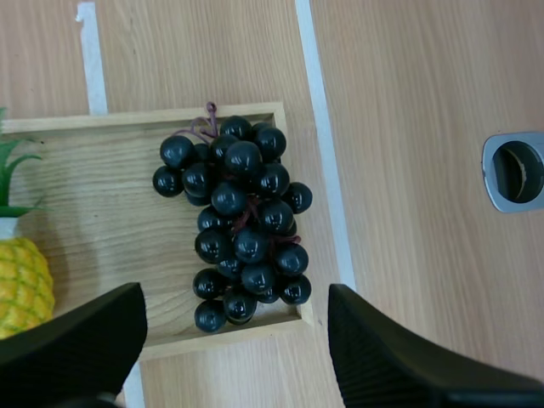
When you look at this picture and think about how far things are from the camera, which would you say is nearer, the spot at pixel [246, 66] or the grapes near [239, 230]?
The grapes near [239, 230], by the look of it.
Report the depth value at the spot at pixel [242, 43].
Looks like 25.7 centimetres.
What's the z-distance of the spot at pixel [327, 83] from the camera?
Its depth is about 26.6 centimetres.
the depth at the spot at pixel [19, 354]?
It's about 6.3 centimetres away.
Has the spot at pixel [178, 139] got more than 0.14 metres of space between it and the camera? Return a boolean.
true
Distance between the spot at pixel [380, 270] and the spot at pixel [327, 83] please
Somewhere around 15.6 centimetres.
